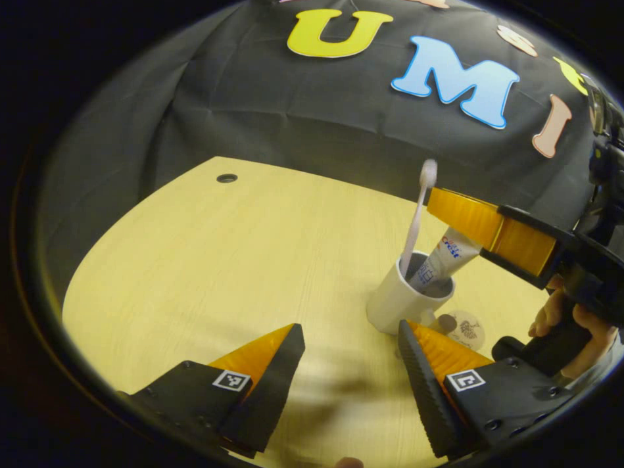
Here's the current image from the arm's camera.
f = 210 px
Guess how far the surface at column 331, row 273 is from the lens. -> 35.3 centimeters
Where along the depth axis is the surface at column 242, row 339, counting from the camera? -> 23.6 centimeters
From where this photo was taken, how far away is the surface at column 335, row 311? -> 29.2 centimeters
Can you tell if the surface at column 489, row 364 is closer to the camera than the surface at column 277, row 215? True or false? -> true
What is the true 3D distance from the surface at column 277, row 215 to the surface at column 288, row 352? -> 37.5 centimeters
